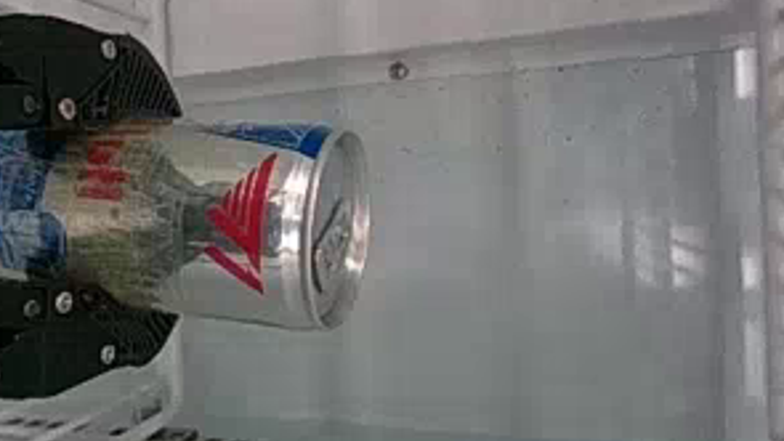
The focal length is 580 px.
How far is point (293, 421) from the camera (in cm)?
31.1
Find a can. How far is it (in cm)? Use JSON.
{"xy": [197, 216], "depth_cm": 13.3}
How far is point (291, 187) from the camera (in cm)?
13.1
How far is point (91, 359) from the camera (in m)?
0.14
